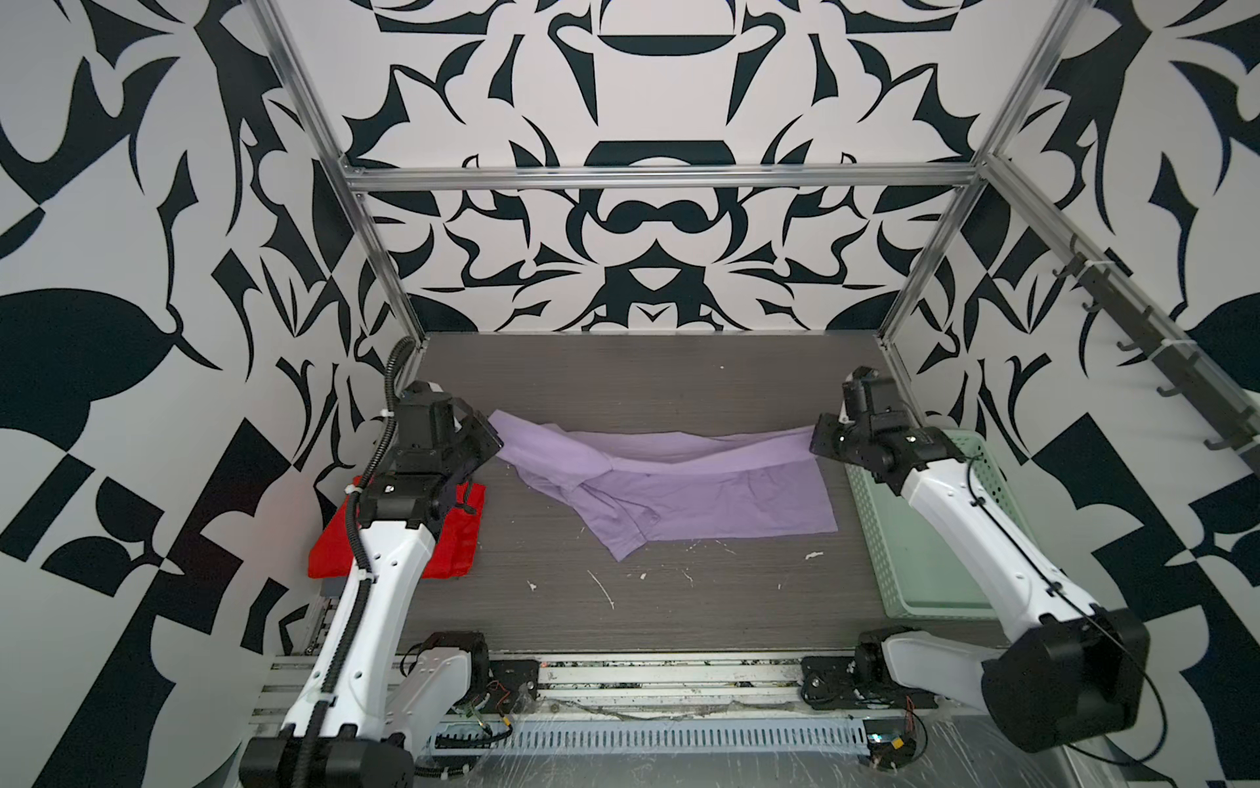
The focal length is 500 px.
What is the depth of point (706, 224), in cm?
105.3
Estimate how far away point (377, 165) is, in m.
0.961
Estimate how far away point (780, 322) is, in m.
1.264
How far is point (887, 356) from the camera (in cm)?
124.6
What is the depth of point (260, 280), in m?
0.762
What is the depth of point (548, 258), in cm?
111.2
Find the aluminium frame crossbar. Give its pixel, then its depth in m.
(665, 176), 0.914 m
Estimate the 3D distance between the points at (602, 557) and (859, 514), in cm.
48.1
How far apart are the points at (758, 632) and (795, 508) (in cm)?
23.4
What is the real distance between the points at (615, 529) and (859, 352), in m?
0.768
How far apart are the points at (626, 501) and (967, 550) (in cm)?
57.1
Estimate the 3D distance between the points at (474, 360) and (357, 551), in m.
0.838
